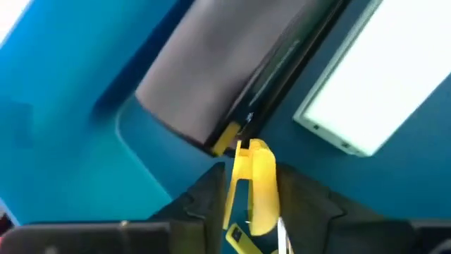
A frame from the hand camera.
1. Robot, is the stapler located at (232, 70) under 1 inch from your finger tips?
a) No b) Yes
a) No
